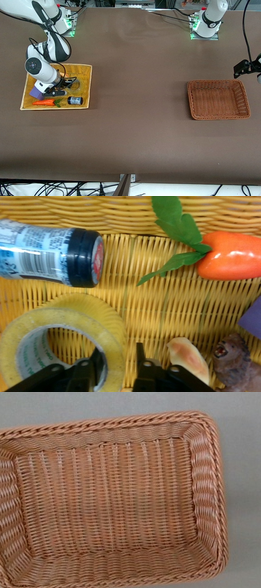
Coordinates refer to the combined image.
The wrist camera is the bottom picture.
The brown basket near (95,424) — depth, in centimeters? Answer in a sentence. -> From the viewpoint of this photo, the brown basket near (95,424) is 48.0cm away.
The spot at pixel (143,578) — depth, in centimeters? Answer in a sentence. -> From the viewpoint of this photo, the spot at pixel (143,578) is 51.5cm away.
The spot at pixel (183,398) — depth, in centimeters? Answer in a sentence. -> From the viewpoint of this photo, the spot at pixel (183,398) is 53.1cm away.
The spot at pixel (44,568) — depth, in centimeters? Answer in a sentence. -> From the viewpoint of this photo, the spot at pixel (44,568) is 56.1cm away.
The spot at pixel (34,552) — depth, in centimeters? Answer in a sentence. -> From the viewpoint of this photo, the spot at pixel (34,552) is 57.6cm away.
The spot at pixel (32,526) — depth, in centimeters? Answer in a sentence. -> From the viewpoint of this photo, the spot at pixel (32,526) is 56.8cm away.
